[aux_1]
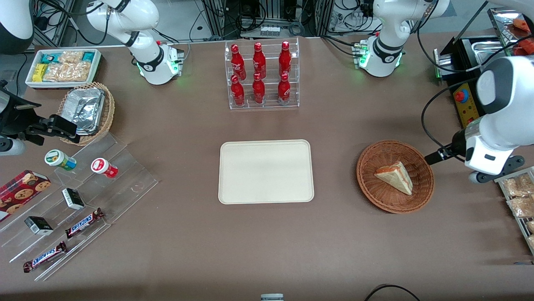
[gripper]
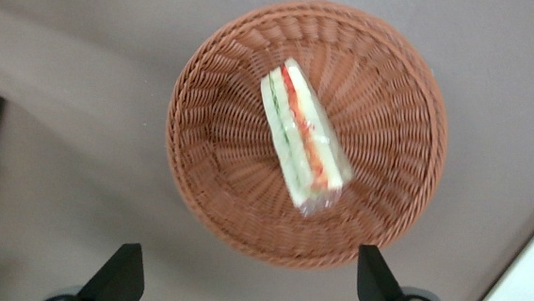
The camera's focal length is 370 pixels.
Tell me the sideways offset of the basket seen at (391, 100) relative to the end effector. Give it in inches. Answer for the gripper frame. right 5.4
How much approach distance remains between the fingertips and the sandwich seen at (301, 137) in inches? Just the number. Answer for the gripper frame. 7.0
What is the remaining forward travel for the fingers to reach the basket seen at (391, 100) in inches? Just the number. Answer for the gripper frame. 9.9
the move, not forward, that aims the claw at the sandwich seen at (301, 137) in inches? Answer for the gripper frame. right 1.3, up 0.7
